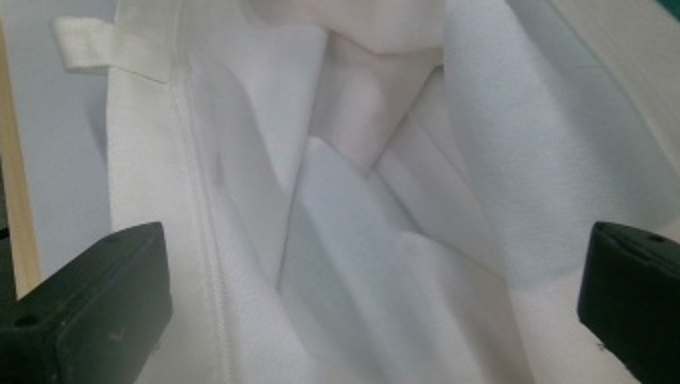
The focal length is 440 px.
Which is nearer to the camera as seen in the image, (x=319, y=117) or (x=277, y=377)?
(x=277, y=377)

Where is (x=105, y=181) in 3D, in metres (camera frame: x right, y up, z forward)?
(-0.139, 0.006, 0.255)

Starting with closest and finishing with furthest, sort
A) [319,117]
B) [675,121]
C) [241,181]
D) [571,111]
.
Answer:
1. [675,121]
2. [571,111]
3. [241,181]
4. [319,117]

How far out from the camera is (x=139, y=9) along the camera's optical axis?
0.212 meters

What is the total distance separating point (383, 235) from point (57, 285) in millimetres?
147

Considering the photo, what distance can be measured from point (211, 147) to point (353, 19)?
0.344 feet

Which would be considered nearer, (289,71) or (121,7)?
(121,7)

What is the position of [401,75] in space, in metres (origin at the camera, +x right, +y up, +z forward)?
(0.034, 0.065, 0.246)

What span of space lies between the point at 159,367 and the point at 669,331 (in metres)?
0.107

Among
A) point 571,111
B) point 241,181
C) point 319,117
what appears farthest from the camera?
point 319,117

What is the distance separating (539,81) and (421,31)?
7.8cm

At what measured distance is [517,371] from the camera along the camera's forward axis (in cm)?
17.2

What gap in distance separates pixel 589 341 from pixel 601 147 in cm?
6.0

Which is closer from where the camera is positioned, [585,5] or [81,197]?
[585,5]

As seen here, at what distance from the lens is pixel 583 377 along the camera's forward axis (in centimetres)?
12.3

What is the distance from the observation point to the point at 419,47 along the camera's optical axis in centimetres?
22.0

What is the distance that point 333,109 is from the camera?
23.5cm

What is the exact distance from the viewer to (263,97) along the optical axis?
23.3cm

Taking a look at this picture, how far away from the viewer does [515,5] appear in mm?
155

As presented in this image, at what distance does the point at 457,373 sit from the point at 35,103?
0.309m

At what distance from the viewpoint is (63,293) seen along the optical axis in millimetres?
60

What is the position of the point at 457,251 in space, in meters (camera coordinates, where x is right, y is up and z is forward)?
(0.055, -0.028, 0.204)

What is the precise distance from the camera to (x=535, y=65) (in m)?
0.151
